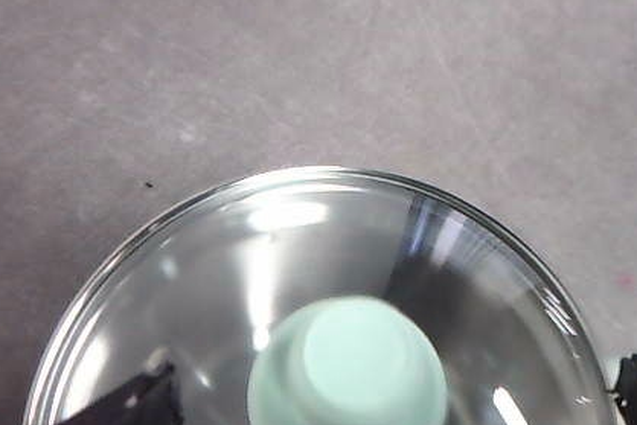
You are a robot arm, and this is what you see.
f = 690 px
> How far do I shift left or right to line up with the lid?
left 0.7 inches
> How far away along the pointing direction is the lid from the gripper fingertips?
1.0 inches
